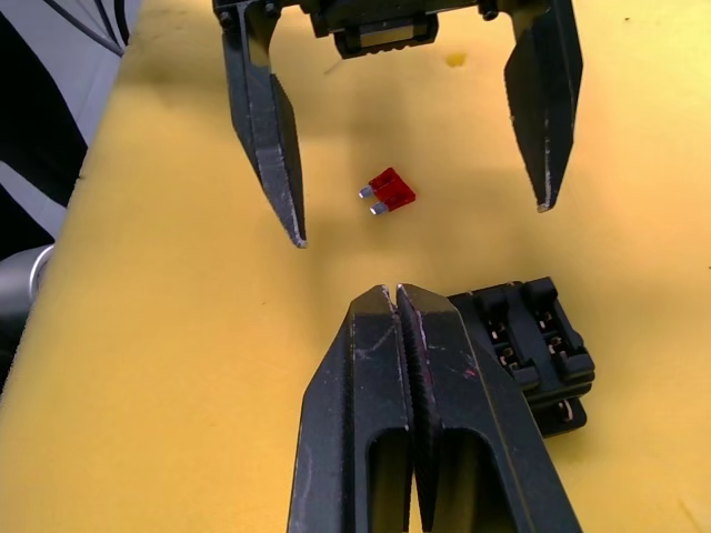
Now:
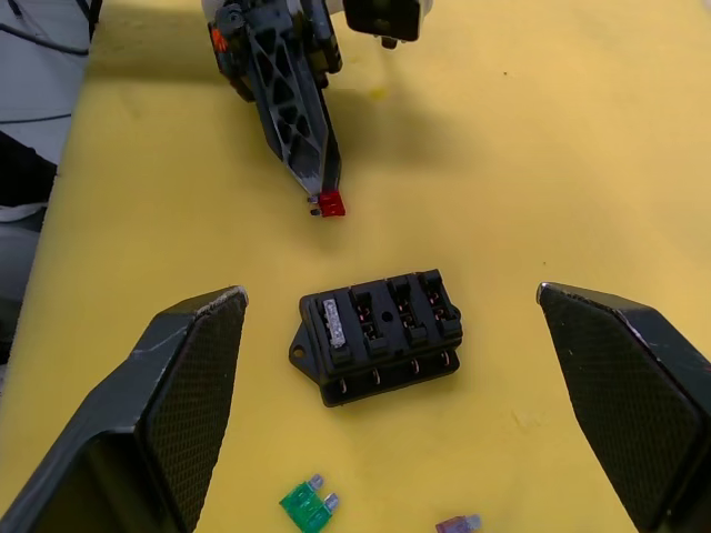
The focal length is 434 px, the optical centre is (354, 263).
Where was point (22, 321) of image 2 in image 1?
[27, 346]
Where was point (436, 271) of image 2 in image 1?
[546, 281]
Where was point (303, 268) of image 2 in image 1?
[359, 279]
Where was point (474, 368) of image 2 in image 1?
[603, 421]
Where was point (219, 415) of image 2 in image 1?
on the gripper
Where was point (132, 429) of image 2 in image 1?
on the gripper
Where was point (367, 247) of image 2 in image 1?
[442, 250]
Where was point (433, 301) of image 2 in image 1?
[540, 325]
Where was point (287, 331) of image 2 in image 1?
hidden
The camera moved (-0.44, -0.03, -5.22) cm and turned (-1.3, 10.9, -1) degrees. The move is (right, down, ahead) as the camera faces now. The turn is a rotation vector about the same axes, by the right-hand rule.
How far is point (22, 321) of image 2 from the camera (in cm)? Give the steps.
Match in image 1: (27, 346)
Lens distortion: small
Corrected for the turn = (27, 346) rotated by (1.3, -10.9, 1) degrees = (-126, 343)
Disparity in x = -126 − 22 = -148 px
Pixels from centre = -126 − 354 = -480 px
Depth = (focal length × move right − pixels from centre × move ahead) / disparity = (434 × (-0.44) − (-480) × (-5.22)) / (-148) = (-190.96 − 2505.6) / (-148) = -2696.56 / (-148) = 18.2 cm
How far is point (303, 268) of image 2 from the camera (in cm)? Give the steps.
Match in image 1: (359, 279)
Lens distortion: small
Corrected for the turn = (359, 279) rotated by (1.3, -10.9, 1) degrees = (275, 269)
Disparity in x = 275 − 303 = -28 px
Pixels from centre = 275 − 354 = -79 px
Depth = (focal length × move right − pixels from centre × move ahead) / disparity = (434 × (-0.44) − (-79) × (-5.22)) / (-28) = (-190.96 − 412.38) / (-28) = -603.34 / (-28) = 21.5 cm
